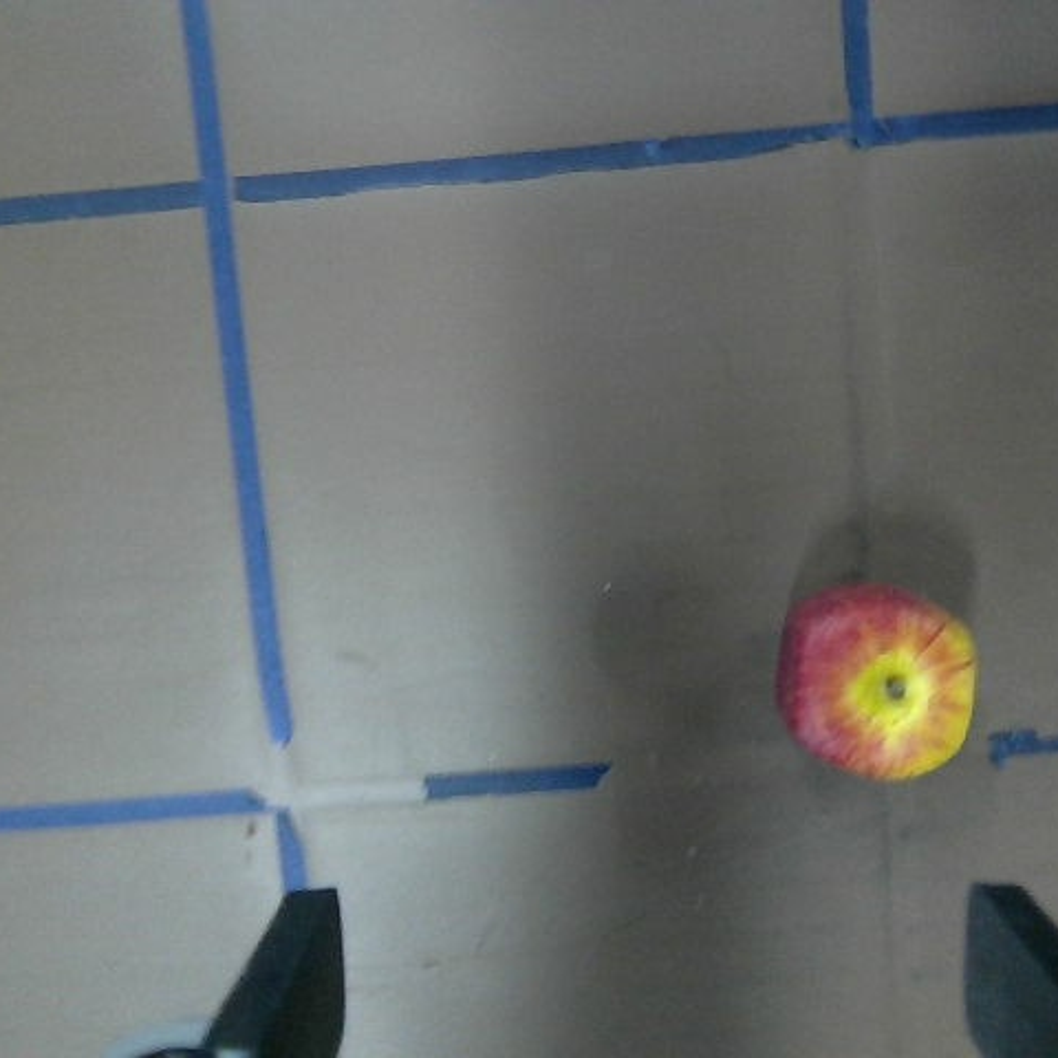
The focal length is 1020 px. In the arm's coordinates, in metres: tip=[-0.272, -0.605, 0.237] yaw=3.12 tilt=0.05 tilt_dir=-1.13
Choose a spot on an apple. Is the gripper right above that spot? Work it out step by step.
Apple: at (876, 673)
Spot straight below the gripper: (626, 641)
Gap right in the image ≈ 0.081 m
Gap up in the image ≈ -0.001 m
Image right, in the arm's axes = (cos(yaw), sin(yaw)) = (cos(3.12), sin(3.12)) = (-1.000, 0.022)
Image up, in the arm's axes = (-sin(yaw), cos(yaw)) = (-0.022, -1.000)
Move = gap right · image right + gap up · image up = 0.081 · (-1.000, 0.022) + (-0.001) · (-0.022, -1.000) = (-0.081, 0.003) m
Goal = tip + move = (-0.272, -0.605) + (-0.081, 0.003) = (-0.353, -0.602) m
Distance to move = √((-0.081)² + 0.003²) = 0.081 m
Lined up (within 0.02 m)? 0.081 ≥ 0.02, so no
